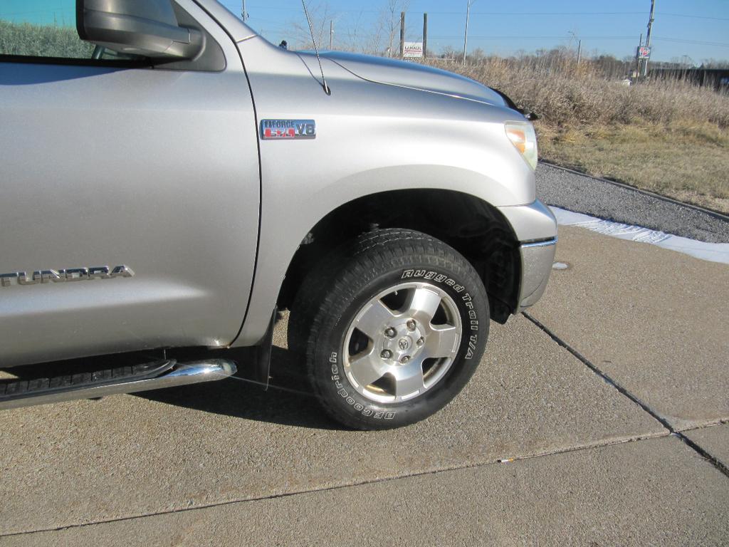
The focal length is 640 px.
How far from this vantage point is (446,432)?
2.99 meters

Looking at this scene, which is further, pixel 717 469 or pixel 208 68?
pixel 717 469

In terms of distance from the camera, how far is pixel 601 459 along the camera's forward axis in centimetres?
283

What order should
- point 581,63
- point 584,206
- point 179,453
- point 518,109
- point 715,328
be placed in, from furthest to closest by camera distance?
point 581,63 → point 584,206 → point 715,328 → point 518,109 → point 179,453

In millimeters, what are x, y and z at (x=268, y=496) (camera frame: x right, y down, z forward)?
(-383, 883, 2559)

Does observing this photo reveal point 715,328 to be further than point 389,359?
Yes

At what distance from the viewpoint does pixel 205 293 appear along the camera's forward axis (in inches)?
95.9

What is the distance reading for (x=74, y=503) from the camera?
2469 mm

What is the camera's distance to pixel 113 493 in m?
2.54

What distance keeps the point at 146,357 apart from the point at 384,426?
1.23m

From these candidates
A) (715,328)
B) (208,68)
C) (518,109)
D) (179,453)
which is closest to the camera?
(208,68)

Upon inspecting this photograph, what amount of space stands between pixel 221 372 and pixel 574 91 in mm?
12831

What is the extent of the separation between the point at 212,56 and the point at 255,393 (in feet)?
5.46

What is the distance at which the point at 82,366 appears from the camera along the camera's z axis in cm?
331

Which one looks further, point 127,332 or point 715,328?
point 715,328

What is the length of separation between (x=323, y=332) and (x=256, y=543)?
82cm

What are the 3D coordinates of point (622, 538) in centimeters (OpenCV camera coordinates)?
(96, 98, 239)

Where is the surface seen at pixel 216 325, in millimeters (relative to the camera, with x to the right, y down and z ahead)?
(-581, 205, 2525)

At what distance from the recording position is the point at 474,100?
2898 mm

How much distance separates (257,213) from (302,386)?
1.20 metres

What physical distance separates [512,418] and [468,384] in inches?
13.9

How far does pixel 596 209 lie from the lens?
711 centimetres

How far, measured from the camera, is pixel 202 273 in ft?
7.88
